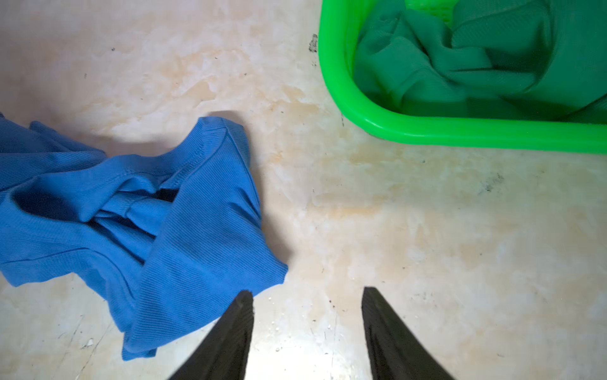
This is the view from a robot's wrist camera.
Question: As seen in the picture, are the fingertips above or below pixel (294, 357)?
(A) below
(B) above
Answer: (B) above

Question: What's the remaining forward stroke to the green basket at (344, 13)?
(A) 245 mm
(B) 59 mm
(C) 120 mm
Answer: (C) 120 mm

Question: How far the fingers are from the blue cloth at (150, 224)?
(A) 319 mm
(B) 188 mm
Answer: (B) 188 mm

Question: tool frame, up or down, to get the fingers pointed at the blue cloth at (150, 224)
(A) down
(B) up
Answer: (A) down

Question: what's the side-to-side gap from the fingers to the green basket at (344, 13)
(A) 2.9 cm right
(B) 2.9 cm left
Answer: (A) 2.9 cm right

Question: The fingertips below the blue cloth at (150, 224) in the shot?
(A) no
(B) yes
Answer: (B) yes

